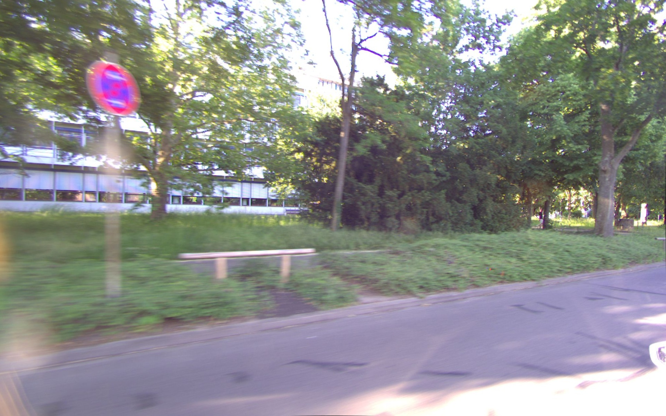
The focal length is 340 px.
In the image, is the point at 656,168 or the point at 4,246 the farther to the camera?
the point at 656,168

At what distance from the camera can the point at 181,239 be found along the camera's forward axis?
10.1 metres

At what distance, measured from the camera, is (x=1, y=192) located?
130 ft

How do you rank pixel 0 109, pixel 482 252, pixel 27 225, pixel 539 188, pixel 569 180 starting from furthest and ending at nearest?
pixel 569 180 → pixel 539 188 → pixel 27 225 → pixel 0 109 → pixel 482 252

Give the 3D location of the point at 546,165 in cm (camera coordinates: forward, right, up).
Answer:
(1760, 1087, 223)

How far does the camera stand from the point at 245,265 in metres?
6.82

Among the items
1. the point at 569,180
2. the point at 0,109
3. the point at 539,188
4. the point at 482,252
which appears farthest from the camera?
the point at 569,180

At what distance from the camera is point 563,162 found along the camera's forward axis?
1754 centimetres

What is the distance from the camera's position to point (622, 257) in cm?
1071

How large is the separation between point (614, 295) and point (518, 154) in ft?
38.2

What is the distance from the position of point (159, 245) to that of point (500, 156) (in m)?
14.6

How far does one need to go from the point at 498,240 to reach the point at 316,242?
5477mm

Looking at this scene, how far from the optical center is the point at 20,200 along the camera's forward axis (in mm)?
33875

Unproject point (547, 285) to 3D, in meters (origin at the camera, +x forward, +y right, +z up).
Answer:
(7.27, 4.52, -1.54)

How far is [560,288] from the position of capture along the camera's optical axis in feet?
22.8

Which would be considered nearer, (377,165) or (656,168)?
(377,165)

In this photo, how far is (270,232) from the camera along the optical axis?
474 inches

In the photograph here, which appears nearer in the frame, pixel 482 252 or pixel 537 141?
pixel 482 252

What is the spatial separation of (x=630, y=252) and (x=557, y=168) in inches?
360

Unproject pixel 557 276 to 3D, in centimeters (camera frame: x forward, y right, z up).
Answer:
(831, 540, -154)

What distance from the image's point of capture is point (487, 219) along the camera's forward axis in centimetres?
1717

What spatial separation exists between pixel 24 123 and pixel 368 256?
1288 centimetres

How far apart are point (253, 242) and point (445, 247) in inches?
219
